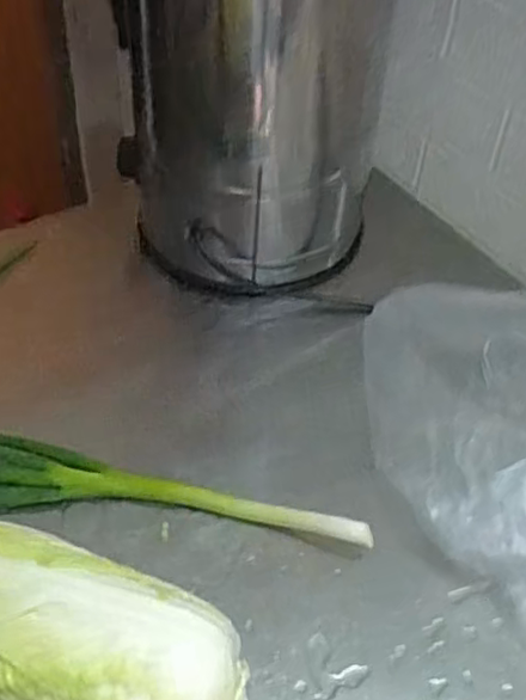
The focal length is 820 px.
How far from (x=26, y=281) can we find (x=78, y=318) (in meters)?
0.076

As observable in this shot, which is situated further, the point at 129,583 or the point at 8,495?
the point at 8,495

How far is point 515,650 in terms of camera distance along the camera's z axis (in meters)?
0.580

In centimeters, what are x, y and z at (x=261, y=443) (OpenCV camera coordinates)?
(-0.3, 8.8, 73.4)

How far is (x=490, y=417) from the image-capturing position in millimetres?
596

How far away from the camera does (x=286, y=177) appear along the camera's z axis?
764 mm

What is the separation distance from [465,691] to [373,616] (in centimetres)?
8.0

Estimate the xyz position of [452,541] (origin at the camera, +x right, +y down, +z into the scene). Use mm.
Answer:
(138, 145, 607)

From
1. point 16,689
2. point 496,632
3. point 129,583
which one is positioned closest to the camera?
point 16,689

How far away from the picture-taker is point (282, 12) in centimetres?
77.4

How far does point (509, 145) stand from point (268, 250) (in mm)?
249

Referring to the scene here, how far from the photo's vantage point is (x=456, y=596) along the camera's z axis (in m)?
0.605

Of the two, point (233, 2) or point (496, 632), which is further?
point (233, 2)

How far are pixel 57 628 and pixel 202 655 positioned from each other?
0.289ft

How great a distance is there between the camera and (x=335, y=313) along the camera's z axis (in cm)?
82.7

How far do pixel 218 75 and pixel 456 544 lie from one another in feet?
1.777

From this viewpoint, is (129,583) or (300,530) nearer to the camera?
(129,583)

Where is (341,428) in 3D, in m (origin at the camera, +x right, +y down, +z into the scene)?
(0.064, 0.070, 0.699)

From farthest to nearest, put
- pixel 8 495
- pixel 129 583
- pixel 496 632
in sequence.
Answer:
1. pixel 8 495
2. pixel 496 632
3. pixel 129 583

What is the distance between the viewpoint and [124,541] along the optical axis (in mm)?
628

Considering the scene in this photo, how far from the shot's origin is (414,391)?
0.663 meters

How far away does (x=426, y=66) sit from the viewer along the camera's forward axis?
840 mm

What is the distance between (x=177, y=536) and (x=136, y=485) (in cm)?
5.7
